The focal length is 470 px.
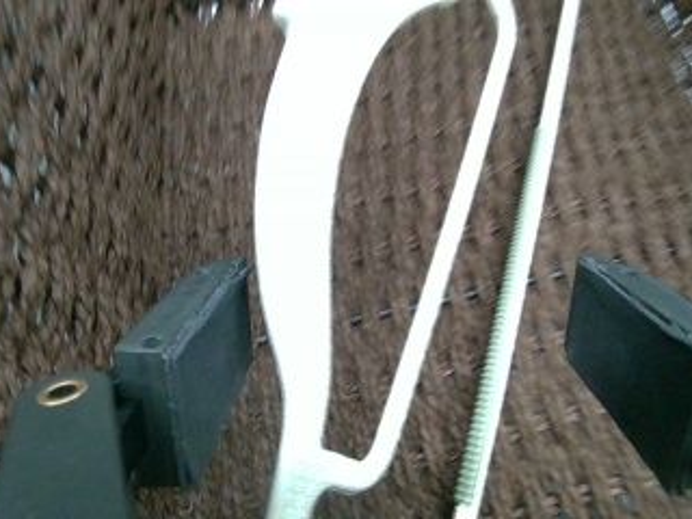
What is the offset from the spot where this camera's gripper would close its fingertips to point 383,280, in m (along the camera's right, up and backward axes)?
(0.002, -0.002, -0.074)

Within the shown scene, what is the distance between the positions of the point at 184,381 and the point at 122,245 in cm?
9.4

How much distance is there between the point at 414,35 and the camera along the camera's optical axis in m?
0.232

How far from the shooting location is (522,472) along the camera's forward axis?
15.9 centimetres

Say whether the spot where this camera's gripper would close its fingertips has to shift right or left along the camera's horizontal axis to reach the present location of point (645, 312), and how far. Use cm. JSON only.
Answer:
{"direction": "right", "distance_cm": 3.5}

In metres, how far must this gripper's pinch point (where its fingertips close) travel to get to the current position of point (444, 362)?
0.074

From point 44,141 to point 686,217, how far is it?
0.752 feet

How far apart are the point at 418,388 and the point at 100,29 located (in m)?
0.161

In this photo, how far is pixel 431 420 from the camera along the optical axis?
6.58 inches

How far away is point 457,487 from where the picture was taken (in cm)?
15.9

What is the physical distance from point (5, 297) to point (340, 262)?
118 millimetres

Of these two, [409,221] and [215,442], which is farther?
[409,221]

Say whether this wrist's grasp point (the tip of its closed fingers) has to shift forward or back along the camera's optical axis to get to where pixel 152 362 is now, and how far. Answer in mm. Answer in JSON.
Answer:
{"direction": "back", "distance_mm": 49}

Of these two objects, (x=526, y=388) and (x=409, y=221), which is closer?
(x=526, y=388)

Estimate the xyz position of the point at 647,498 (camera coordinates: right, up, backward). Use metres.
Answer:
(0.102, -0.081, -0.155)

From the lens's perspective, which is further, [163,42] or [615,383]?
[163,42]

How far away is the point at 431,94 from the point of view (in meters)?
0.218

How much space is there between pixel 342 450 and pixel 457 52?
0.188m

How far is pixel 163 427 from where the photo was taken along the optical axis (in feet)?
0.216

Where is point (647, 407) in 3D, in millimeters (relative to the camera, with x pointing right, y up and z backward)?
(49, -24, -74)

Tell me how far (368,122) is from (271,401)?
12.8 cm

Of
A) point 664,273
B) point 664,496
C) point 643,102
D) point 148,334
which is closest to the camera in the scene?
point 148,334

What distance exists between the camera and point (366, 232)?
19.3 centimetres

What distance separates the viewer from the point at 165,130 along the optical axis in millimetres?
209

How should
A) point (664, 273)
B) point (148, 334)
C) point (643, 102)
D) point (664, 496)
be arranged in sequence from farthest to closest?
point (643, 102) > point (664, 273) > point (664, 496) > point (148, 334)

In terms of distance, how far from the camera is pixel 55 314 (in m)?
0.105

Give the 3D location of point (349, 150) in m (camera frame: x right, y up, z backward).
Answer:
(0.002, 0.049, -0.209)
